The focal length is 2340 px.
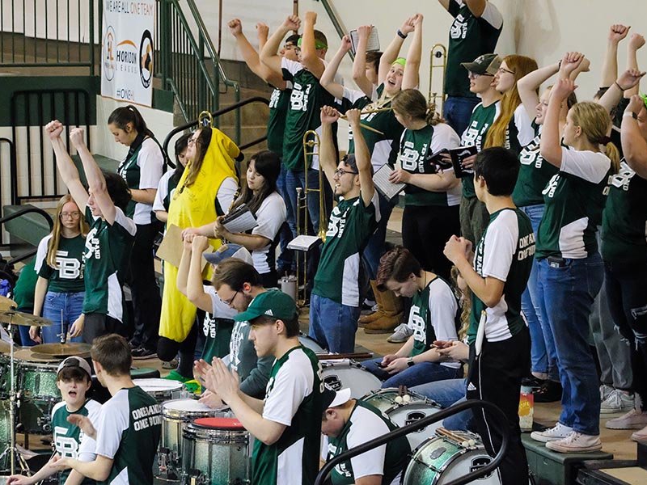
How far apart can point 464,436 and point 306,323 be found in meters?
7.48

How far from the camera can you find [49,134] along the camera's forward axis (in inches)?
665

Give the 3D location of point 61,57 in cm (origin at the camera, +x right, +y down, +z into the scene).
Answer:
(-393, -277, 3506)

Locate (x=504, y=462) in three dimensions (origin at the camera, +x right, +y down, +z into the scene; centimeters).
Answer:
(89, 108, 1145)

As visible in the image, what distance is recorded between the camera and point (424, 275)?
1498 centimetres

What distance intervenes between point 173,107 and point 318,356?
41.4 feet

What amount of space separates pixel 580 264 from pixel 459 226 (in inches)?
169

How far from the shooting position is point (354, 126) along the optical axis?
52.3ft

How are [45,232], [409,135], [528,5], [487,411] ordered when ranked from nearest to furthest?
[487,411], [409,135], [528,5], [45,232]

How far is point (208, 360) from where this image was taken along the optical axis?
15664mm

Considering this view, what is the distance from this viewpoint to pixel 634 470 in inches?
487

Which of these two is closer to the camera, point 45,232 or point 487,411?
point 487,411

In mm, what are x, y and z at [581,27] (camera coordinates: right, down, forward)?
(2217, -1849, 20062)

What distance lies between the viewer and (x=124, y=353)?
41.1 feet

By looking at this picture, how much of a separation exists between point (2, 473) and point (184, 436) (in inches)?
94.8

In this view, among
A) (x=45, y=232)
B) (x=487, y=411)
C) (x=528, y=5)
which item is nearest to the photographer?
(x=487, y=411)

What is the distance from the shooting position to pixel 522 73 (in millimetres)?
15133

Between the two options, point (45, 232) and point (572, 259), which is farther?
point (45, 232)

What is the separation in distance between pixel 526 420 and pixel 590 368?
35.8 inches

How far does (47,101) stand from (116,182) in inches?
541

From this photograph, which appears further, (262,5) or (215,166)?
(262,5)

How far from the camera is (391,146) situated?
1884 cm

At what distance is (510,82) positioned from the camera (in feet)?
49.6
